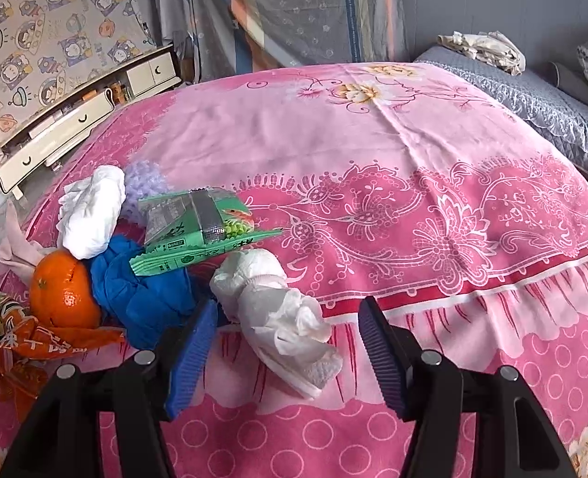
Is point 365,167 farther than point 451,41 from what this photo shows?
No

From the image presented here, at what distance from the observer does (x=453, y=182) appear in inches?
8.43

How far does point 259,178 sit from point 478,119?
28.3 cm

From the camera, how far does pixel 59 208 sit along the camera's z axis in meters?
0.245

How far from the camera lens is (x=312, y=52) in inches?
59.81

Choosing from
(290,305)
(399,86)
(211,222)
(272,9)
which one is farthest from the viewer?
(272,9)

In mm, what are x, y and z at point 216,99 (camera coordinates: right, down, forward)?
(-118, -213, 389)

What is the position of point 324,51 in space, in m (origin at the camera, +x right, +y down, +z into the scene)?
(0.194, -1.148, 1.472)

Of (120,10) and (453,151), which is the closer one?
(453,151)

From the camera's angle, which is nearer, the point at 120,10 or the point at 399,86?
the point at 399,86

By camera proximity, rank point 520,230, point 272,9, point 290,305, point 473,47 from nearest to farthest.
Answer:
point 290,305 < point 520,230 < point 473,47 < point 272,9

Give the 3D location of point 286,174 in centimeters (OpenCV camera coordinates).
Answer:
(-0.6, -5.5, 24.0)

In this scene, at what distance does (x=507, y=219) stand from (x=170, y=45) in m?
2.865

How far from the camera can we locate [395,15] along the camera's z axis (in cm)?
116.5

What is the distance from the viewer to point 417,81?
0.379 meters

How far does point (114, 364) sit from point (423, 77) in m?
0.544

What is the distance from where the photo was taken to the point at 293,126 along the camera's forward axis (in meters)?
0.296

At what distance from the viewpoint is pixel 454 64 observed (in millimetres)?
873

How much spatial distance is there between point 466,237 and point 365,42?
1616 millimetres

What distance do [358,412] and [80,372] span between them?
11.5 centimetres

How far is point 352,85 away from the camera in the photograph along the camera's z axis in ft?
1.220

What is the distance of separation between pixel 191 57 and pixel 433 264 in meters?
2.670

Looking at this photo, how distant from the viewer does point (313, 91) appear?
14.27 inches
